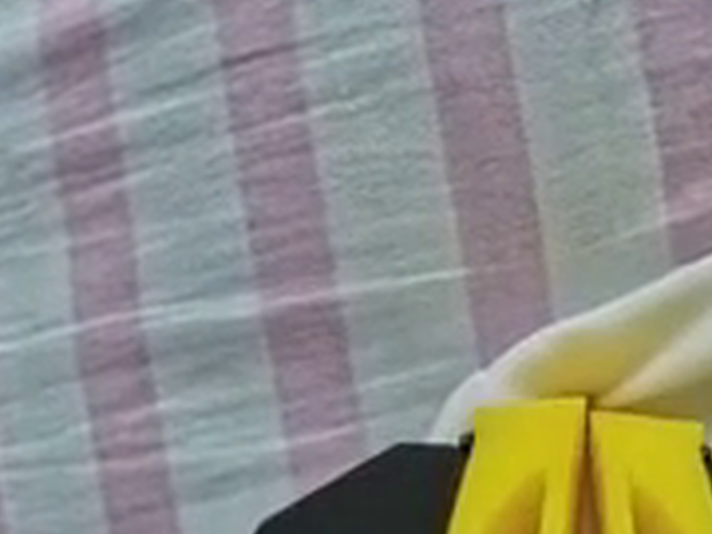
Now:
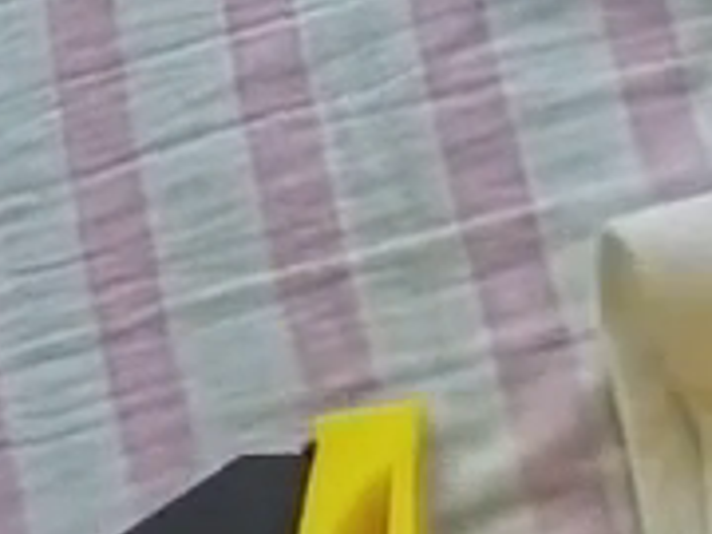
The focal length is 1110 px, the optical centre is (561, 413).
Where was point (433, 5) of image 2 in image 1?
[94, 352]
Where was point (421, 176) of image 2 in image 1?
out of view
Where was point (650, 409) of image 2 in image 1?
out of view
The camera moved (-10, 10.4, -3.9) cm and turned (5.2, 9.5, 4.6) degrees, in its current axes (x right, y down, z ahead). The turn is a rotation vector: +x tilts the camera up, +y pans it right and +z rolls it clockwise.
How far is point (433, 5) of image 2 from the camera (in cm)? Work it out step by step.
Same point in image 1: (94, 352)
Lens distortion: too large to triangulate
Depth ≈ 23.2 cm
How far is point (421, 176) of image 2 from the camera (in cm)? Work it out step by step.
Same point in image 1: out of view, so can't triangulate
Depth ≈ 22.9 cm
